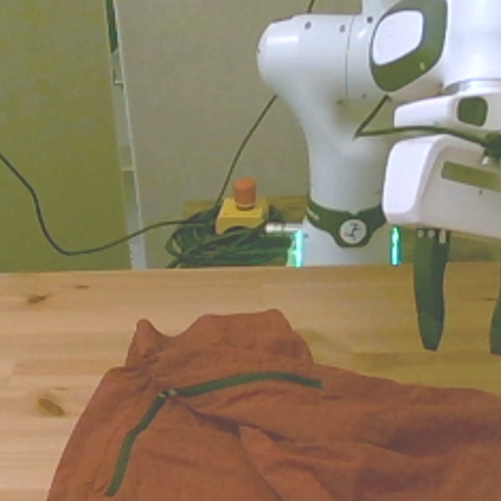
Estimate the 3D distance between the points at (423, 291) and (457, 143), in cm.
12.2
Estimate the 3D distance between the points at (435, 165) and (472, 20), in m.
0.129
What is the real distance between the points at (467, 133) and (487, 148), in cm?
3.5
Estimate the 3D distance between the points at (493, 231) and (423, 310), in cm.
9.1
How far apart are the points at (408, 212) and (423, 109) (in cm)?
8.4
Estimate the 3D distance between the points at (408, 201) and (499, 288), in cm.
15.2
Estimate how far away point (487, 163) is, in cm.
69.5
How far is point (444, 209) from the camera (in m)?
0.675
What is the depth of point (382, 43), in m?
0.756
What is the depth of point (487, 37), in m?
0.678
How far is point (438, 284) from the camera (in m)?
0.690
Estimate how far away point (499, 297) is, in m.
0.748
